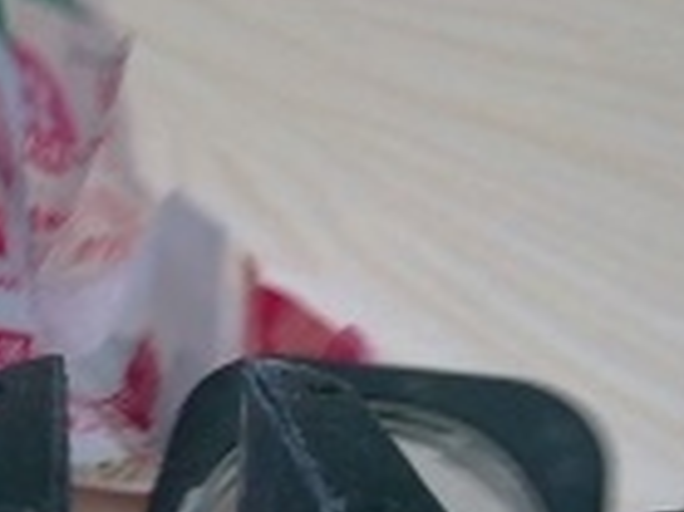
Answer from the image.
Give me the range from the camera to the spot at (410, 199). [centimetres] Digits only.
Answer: 35.3
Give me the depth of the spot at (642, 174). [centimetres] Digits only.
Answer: 35.6
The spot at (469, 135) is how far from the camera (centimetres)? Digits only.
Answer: 37.2
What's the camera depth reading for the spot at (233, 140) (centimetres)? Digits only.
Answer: 37.9
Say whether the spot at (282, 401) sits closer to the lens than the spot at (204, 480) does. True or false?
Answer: True
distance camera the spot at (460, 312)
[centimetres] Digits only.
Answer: 32.0
